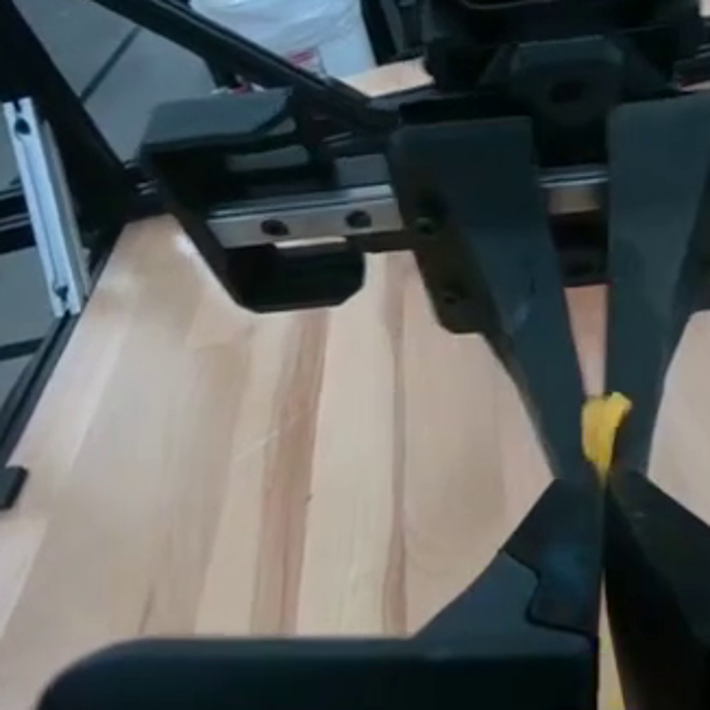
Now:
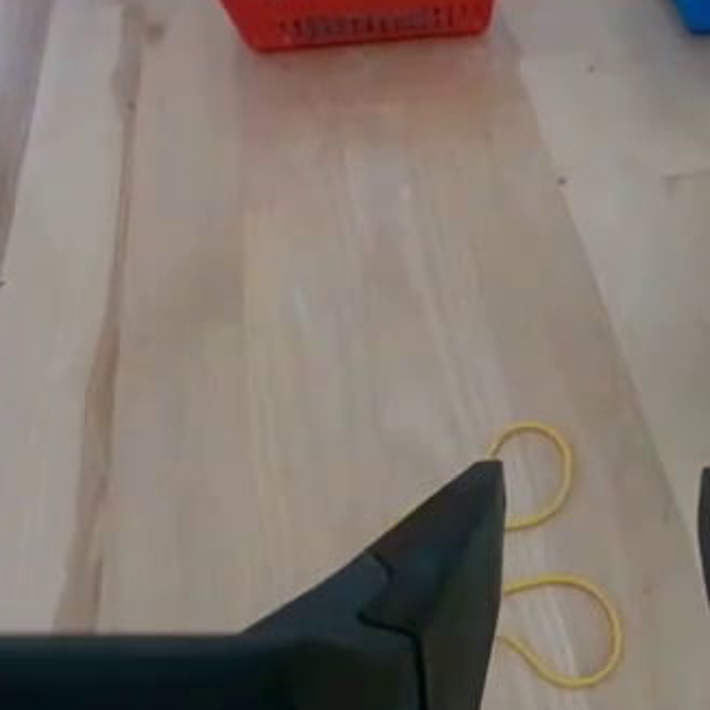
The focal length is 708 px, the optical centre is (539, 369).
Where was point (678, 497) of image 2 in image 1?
out of view
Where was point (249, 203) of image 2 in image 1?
[502, 411]
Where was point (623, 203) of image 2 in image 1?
out of view
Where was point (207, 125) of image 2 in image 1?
[461, 343]
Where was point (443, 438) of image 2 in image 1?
hidden
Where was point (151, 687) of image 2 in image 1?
on the gripper
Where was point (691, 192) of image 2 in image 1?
out of view
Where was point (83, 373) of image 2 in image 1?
[379, 574]
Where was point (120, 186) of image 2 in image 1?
[396, 403]
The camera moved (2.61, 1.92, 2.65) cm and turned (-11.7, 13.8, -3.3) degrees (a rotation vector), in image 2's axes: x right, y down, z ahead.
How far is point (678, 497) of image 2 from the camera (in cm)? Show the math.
Match in image 1: out of view, so can't triangulate
Depth ≈ 24.4 cm
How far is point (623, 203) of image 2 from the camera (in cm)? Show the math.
Match in image 1: out of view, so can't triangulate
Depth ≈ 31.7 cm
